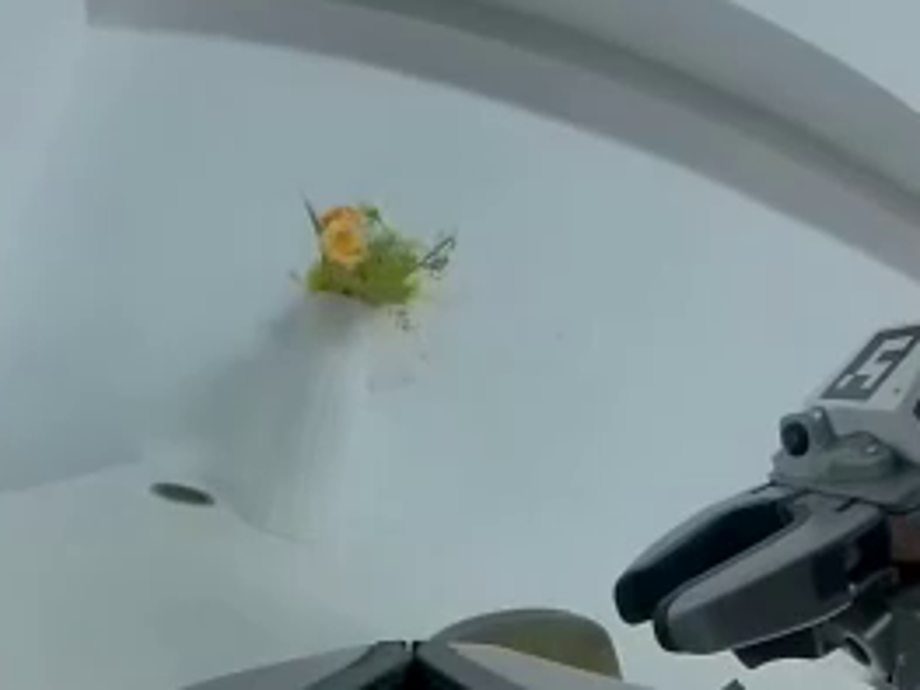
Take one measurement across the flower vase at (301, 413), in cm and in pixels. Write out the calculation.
Actual span ≈ 10.5 cm
Endpoints: (262, 401), (362, 432)
Span in the image = √((362 - 262)² + (432 - 401)²) = 105 px
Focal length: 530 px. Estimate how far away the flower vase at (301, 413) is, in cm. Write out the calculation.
Depth = focal length × actual span / span in the image = 530 × 10.5 / 105 = 53.0 cm
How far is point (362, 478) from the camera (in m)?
0.62
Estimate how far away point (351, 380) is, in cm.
51.0
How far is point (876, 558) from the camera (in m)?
0.17
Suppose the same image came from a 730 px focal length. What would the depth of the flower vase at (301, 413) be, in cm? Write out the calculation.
Depth = focal length × actual span / span in the image = 730 × 10.5 / 105 = 73.0 cm
